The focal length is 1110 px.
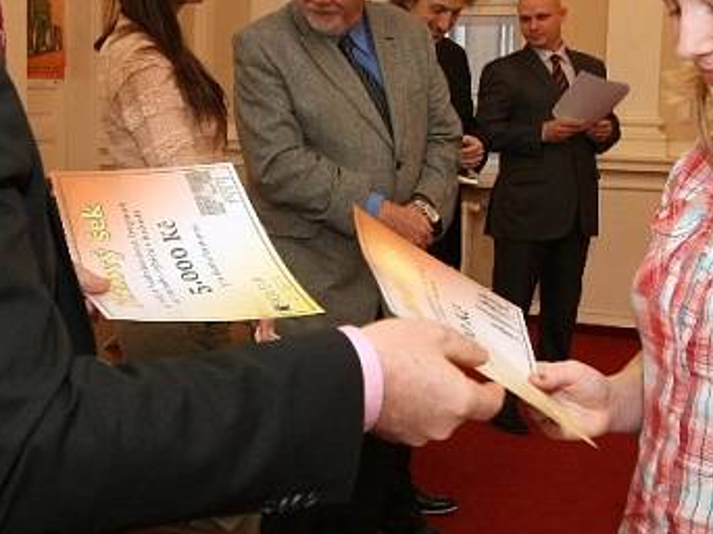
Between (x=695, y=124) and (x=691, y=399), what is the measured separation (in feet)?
1.02

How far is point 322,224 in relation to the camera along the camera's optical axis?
8.85ft

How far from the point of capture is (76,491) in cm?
71

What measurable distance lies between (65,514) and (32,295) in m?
0.14

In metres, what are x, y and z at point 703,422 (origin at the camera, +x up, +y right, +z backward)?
(-0.14, 0.33, -1.05)

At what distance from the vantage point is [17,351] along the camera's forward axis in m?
0.68

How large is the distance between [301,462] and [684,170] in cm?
65

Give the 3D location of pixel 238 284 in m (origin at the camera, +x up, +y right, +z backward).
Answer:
(-0.02, -0.12, -1.13)

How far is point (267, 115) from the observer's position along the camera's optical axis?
265 centimetres

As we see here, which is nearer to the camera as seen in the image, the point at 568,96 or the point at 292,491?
the point at 292,491

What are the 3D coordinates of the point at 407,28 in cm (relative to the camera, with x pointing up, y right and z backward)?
(63, 13, -290)

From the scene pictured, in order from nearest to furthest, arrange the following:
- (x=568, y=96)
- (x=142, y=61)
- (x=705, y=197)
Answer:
(x=705, y=197)
(x=142, y=61)
(x=568, y=96)

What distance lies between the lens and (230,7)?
7.09m

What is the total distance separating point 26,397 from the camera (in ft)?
2.23

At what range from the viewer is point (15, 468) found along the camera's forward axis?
68 cm

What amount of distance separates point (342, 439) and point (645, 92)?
5.68m

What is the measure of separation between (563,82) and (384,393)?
3.61 meters

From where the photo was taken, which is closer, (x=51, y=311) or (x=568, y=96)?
(x=51, y=311)

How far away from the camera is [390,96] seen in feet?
9.20

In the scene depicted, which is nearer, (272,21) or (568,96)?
(272,21)

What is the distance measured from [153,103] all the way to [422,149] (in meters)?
0.87

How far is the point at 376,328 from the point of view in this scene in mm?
875

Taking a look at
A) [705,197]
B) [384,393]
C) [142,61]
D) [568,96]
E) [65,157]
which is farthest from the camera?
[65,157]
